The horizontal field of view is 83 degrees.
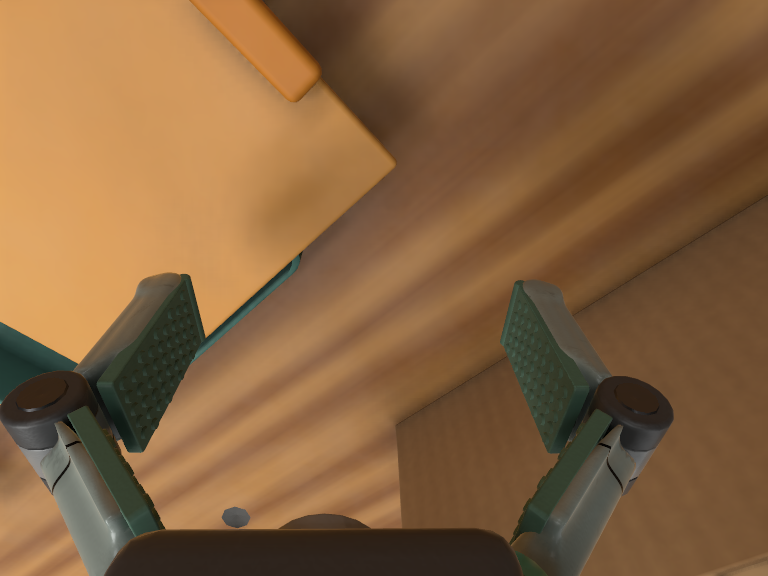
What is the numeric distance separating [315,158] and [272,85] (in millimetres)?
26

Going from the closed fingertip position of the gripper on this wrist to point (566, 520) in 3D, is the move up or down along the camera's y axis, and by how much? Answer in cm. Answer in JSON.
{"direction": "down", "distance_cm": 3.2}

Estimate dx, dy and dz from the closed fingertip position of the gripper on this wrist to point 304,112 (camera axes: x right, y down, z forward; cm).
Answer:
(-1.7, -6.4, 0.5)

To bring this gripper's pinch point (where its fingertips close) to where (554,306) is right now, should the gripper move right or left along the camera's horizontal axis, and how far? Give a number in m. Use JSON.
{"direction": "right", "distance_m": 0.056}

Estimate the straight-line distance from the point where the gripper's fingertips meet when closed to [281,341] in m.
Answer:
0.125

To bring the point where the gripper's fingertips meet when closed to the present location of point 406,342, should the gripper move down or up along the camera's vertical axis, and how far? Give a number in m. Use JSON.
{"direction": "down", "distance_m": 0.025}

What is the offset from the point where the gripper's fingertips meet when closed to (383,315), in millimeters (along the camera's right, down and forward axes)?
(9, 9, 103)

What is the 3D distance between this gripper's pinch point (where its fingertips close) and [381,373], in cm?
13.6

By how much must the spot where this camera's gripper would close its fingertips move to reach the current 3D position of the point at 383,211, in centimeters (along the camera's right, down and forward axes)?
(0.9, -4.2, 6.8)

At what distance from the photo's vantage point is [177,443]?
297mm

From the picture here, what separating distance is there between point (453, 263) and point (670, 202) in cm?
10.5

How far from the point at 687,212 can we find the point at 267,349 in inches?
9.05

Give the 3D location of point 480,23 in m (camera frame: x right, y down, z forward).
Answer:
(0.036, -0.100, 0.163)

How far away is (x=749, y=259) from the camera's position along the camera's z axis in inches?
7.50

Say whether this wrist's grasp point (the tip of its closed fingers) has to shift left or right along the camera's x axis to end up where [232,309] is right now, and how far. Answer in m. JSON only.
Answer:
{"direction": "left", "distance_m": 0.056}

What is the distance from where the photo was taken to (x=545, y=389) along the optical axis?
110 millimetres

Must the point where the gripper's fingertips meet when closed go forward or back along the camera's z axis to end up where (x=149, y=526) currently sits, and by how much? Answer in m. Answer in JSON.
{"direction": "back", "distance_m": 0.064}

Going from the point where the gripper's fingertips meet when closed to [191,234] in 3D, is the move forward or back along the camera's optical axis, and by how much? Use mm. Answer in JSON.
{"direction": "forward", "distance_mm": 29}

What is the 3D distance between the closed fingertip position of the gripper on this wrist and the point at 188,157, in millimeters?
78

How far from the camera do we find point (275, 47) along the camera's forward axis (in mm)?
120
